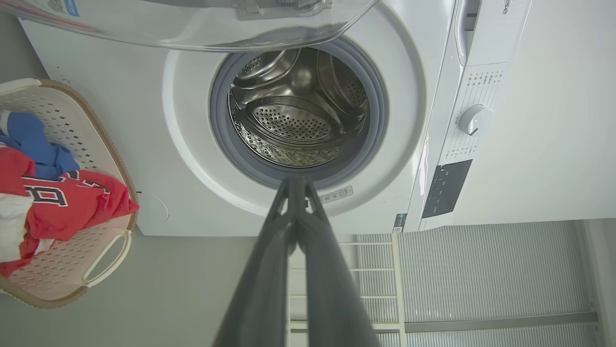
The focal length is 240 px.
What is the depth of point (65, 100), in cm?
36.1
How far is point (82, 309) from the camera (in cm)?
49.7
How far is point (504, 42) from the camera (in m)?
0.378
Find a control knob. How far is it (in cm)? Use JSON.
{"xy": [474, 119], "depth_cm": 43.3}
